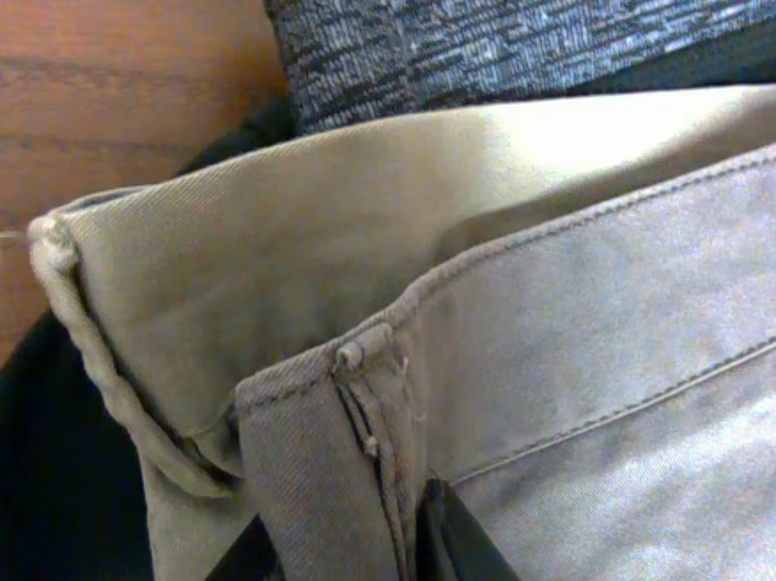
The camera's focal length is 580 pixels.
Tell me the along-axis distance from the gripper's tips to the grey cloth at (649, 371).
36 millimeters

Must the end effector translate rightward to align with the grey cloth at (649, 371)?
yes

